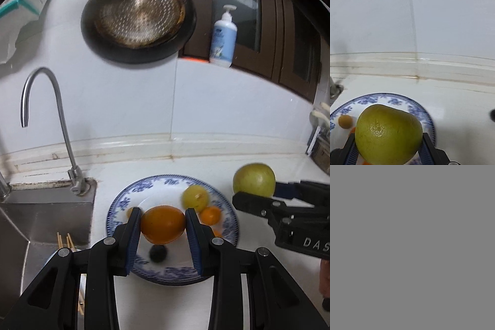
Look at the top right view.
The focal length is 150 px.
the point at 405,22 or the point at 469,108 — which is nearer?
the point at 469,108

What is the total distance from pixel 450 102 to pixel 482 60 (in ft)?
0.420

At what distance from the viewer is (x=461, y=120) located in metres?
0.273

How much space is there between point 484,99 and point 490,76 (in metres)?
0.062

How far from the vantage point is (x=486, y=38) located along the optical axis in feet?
0.979

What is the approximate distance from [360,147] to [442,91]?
27.1cm

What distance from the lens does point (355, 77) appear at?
0.412 m

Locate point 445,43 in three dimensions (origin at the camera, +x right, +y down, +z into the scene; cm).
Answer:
(7.5, -8.7, 33.3)

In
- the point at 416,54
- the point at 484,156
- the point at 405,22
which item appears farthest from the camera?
the point at 416,54

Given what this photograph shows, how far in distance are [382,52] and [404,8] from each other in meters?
0.131

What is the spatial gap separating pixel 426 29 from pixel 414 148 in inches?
10.99

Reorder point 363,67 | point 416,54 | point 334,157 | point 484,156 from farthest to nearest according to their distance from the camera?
point 363,67, point 416,54, point 484,156, point 334,157

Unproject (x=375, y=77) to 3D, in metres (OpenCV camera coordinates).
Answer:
(-0.100, -0.013, 0.404)

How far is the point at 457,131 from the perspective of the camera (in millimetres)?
255

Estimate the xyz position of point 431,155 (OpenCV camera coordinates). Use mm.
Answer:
(13, 45, 87)

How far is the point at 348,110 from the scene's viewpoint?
296 millimetres

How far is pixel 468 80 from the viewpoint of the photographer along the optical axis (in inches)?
13.96

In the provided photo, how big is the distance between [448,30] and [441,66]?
85 mm

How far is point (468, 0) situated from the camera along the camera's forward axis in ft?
0.856

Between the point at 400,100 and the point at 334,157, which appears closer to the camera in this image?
the point at 334,157

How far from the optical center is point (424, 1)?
283 mm

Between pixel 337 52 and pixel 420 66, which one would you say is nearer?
pixel 420 66

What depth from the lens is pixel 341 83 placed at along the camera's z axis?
1.303 feet
